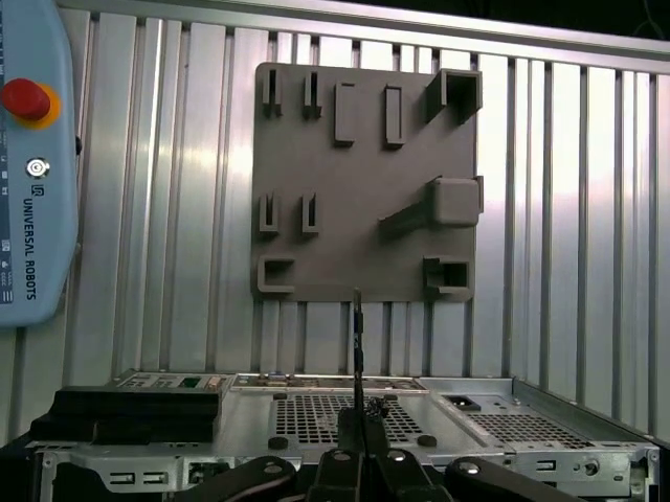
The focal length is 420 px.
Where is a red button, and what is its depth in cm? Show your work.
Pixel: (26, 101)
Endpoints: (12, 113), (39, 86)
Size in the image = √((39 − 12)² + (113 − 86)²) = 38 px
Actual size ≈ 2.8 cm
Distance = focal length × actual size / size in the image = 420 × 2.8 / 38 = 30.9 cm
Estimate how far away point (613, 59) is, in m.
0.427
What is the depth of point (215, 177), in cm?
37.2
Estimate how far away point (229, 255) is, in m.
0.371
